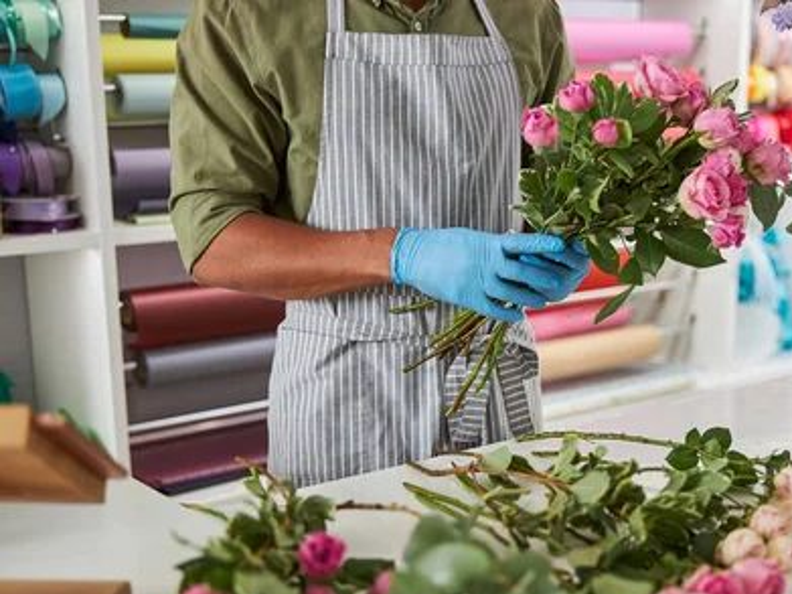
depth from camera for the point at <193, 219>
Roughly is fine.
2.7 metres.
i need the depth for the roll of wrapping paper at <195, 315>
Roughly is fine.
Its depth is about 3.7 metres.
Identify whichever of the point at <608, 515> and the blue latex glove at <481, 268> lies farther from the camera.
the blue latex glove at <481, 268>
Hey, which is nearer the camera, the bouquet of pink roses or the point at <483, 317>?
The bouquet of pink roses is nearer.
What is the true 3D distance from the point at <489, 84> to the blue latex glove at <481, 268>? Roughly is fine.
0.4 metres or so.
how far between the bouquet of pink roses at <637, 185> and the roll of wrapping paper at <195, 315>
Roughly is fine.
About 1.6 metres apart.
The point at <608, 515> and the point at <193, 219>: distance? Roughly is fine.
Close to 0.9 metres.
